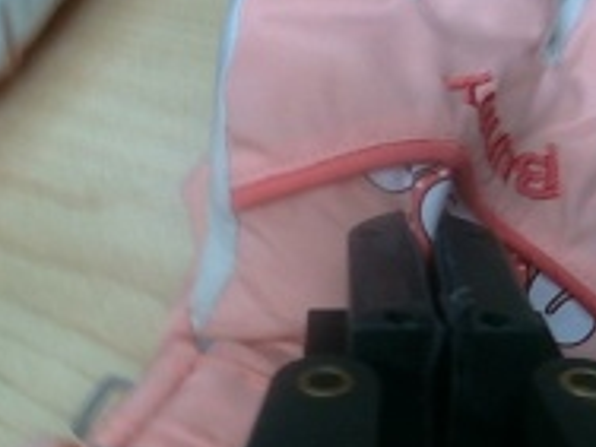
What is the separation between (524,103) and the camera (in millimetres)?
121

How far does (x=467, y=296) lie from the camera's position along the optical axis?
8.1cm

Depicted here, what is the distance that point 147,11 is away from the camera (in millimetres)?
189

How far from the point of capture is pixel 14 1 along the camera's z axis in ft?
0.560

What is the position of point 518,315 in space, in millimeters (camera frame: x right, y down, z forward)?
(25, 11, 77)

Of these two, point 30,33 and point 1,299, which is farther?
point 30,33

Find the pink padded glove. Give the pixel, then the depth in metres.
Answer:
[423,103], 0.117 metres

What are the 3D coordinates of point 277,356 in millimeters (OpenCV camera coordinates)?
(-3, 23, 117)

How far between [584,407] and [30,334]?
0.395ft

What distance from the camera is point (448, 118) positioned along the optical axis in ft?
0.381

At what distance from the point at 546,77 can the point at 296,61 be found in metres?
0.046

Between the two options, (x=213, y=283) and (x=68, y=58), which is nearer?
(x=213, y=283)

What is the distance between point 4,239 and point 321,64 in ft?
0.291

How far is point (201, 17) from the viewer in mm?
183

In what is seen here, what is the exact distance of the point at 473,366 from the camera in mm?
75

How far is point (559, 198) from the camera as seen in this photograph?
0.111 m

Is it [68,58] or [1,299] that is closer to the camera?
[1,299]

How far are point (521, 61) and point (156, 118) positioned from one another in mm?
89
